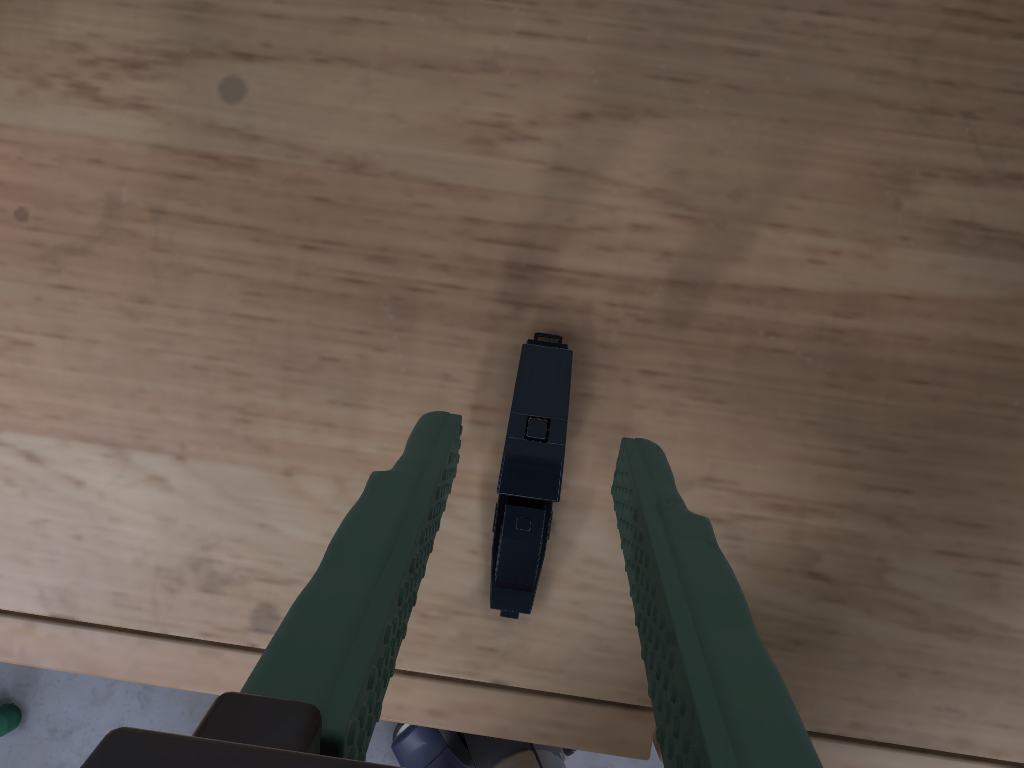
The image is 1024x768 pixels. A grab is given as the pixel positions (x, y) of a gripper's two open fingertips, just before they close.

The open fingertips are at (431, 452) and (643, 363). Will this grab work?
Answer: Yes

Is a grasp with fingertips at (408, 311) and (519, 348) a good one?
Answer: No

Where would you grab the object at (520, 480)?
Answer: [[477, 407], [598, 429]]

